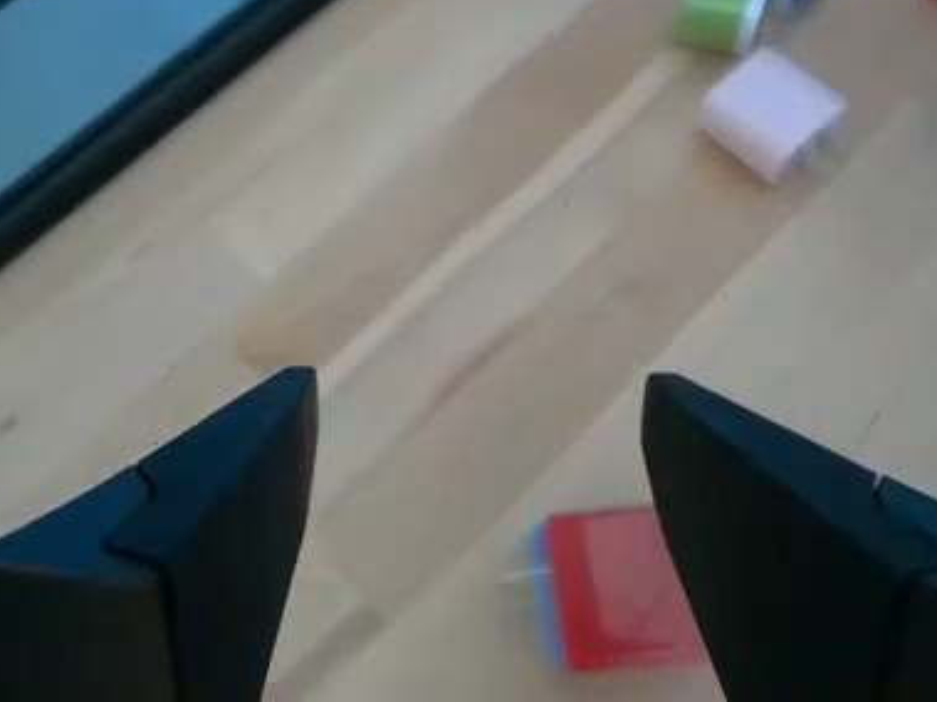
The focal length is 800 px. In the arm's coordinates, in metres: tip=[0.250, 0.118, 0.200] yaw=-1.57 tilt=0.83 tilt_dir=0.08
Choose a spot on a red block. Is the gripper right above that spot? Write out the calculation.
Red block: at (619, 584)
Spot straight below the gripper: (485, 575)
Offset right in the picture ≈ 0.040 m
Offset up in the picture ≈ -0.009 m
Picture right, in the arm's axes = (cos(yaw), sin(yaw)) = (cos(-1.57), sin(-1.57)) = (0.001, -1.000)
Picture up, in the arm's axes = (-sin(yaw), cos(yaw)) = (1.000, 0.001)
Move = offset right * picture right + offset up * picture up = 0.040 * (0.001, -1.000) + (-0.009) * (1.000, 0.001) = (-0.009, -0.040) m
Goal = tip + move = (0.250, 0.118) + (-0.009, -0.040) = (0.241, 0.078) m
Length of the move = sqrt((-0.009)^2 + (-0.040)^2) = 0.041 m
Lined up (within 0.02 m)? 0.041 >= 0.02, so no
